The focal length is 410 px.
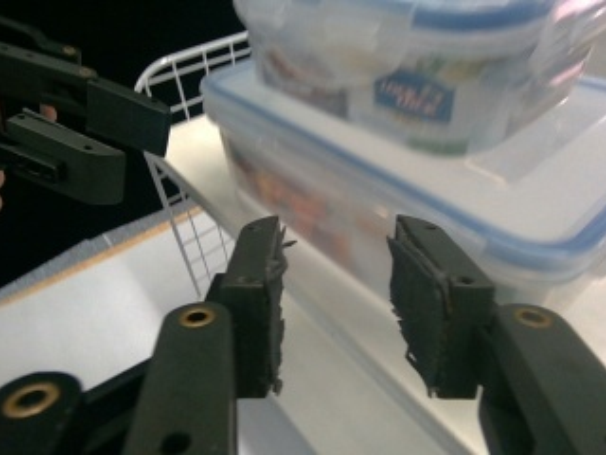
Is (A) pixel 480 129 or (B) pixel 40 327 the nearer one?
(A) pixel 480 129

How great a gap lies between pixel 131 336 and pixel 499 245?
40.2 cm

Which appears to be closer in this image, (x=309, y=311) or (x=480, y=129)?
(x=480, y=129)

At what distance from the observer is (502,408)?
6.8 cm

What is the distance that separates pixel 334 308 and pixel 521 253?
88mm

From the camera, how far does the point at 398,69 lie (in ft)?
0.392

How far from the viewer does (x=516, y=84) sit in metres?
0.113

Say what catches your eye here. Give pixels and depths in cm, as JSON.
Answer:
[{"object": "small box", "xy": [413, 65], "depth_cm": 11.4}, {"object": "large box", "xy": [472, 190], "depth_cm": 12.8}]

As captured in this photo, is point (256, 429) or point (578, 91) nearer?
point (578, 91)

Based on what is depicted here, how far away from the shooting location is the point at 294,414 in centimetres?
33.5

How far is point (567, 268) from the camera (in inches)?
4.16

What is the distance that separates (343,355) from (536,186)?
27.7cm

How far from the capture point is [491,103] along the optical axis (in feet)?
0.383

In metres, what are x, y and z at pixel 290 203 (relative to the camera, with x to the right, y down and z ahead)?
(-0.006, -0.011, 0.199)

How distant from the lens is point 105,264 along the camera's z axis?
0.507m

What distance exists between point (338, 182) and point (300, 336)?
0.263 meters

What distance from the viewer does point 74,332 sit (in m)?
0.434

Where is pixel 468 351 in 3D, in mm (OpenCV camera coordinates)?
(30, 23, 75)
